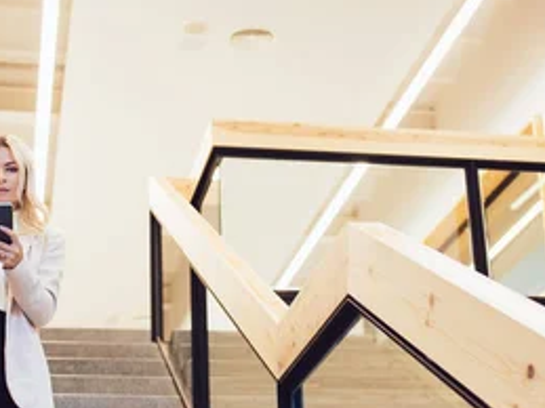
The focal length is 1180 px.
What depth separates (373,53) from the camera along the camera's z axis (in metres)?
8.43

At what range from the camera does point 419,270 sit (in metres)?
2.09

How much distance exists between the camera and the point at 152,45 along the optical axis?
8.34 meters

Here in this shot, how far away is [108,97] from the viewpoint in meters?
9.21

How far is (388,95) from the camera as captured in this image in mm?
9118

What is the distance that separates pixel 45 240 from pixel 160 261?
3.45 metres

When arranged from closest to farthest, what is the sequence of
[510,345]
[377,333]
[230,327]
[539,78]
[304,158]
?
[510,345]
[377,333]
[230,327]
[304,158]
[539,78]

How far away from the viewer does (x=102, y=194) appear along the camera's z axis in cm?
1146

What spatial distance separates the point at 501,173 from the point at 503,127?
3206 millimetres

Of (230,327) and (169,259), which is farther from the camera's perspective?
(169,259)

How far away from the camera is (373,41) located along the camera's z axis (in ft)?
27.0

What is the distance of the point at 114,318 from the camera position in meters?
16.1

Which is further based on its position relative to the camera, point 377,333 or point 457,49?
point 457,49

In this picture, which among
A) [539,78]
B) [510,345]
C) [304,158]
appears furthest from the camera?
[539,78]

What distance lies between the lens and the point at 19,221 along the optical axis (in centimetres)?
309

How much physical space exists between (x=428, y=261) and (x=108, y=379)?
11.7 feet

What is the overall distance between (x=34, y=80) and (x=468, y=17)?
4.84 m

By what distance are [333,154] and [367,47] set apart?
2.93 m

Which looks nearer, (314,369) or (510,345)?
(510,345)

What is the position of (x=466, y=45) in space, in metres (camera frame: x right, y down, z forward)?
(1.58, -1.29, 9.75)

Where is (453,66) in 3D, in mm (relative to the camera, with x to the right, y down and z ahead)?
(1525, -1158, 10071)

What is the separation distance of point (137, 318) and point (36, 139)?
6140 millimetres

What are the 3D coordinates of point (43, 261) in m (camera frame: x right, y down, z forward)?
(-0.59, 0.15, 3.02)
